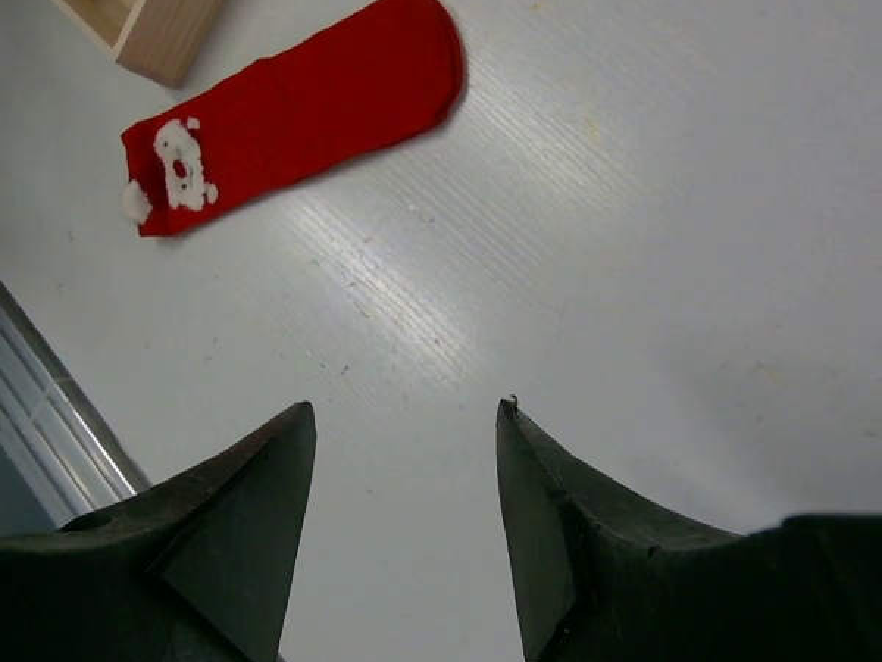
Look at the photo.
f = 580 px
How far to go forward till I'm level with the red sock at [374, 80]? about 24.1 cm
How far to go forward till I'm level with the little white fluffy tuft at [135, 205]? about 23.6 cm
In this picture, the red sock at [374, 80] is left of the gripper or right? left
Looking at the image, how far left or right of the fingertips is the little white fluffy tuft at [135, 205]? 18.9 cm left
